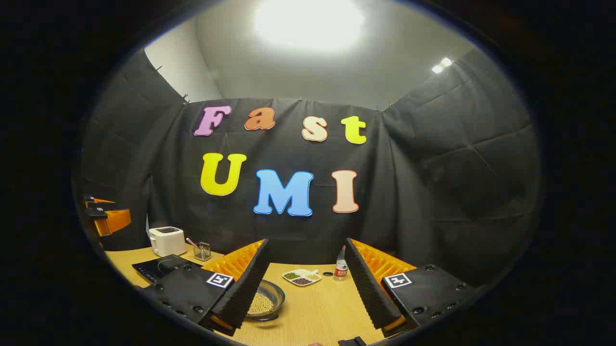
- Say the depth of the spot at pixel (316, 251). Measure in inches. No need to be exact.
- Roughly 34in.
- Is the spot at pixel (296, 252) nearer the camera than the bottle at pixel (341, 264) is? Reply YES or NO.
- NO
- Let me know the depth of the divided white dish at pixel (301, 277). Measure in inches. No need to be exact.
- 24in from the camera.
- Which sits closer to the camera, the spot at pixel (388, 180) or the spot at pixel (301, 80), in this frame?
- The spot at pixel (388, 180), I think.
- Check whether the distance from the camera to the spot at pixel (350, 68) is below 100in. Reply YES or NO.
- YES
